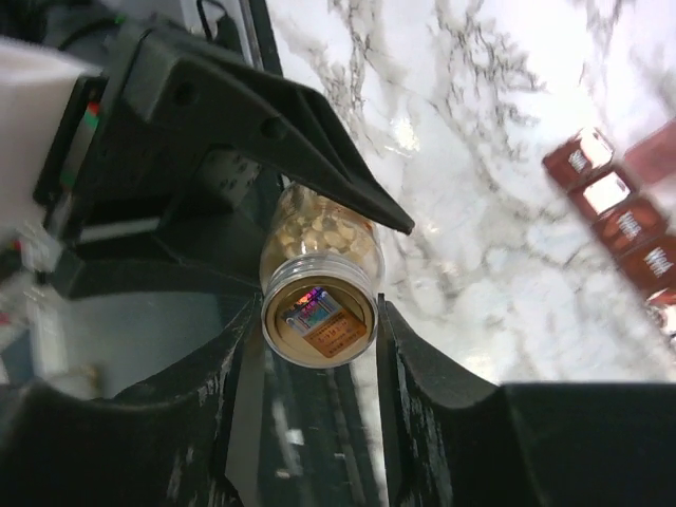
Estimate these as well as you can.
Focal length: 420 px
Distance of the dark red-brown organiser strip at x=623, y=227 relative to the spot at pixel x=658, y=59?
roughly 12.1 centimetres
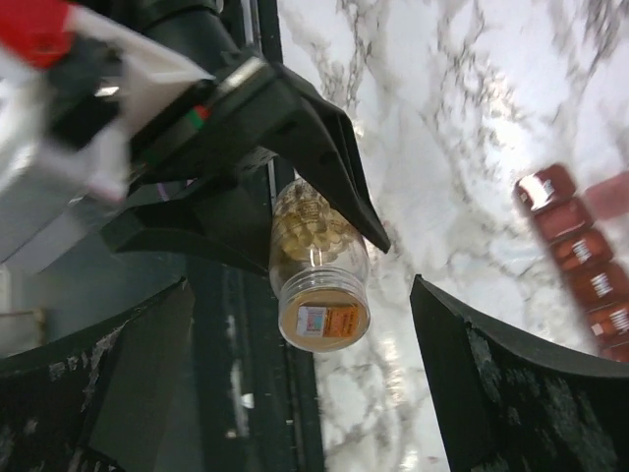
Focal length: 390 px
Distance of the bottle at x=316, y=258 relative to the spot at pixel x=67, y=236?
roughly 9.8 centimetres
